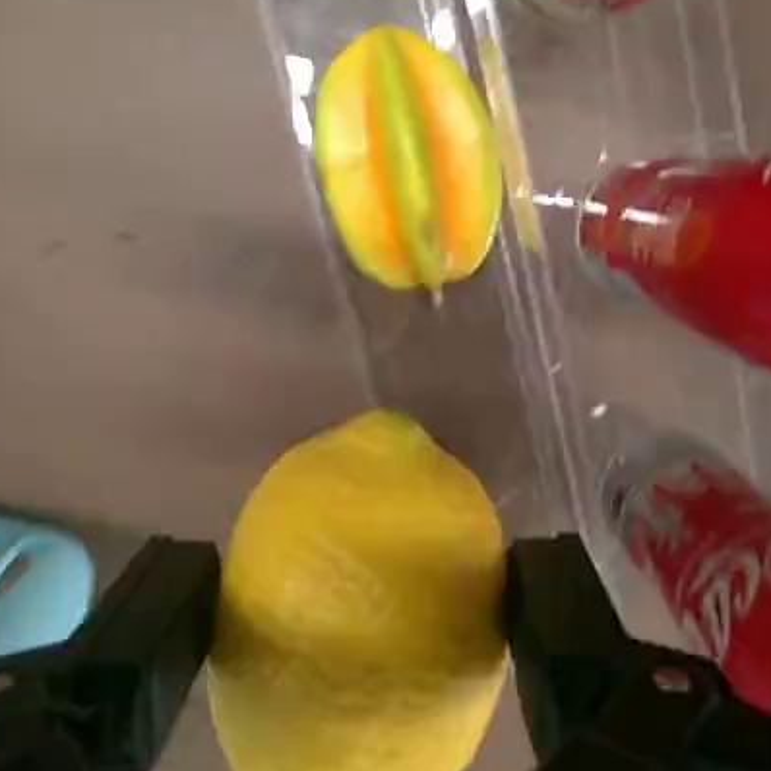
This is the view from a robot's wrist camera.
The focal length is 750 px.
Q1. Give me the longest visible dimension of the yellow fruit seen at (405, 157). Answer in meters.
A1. I make the yellow fruit seen at (405, 157) about 0.103 m.

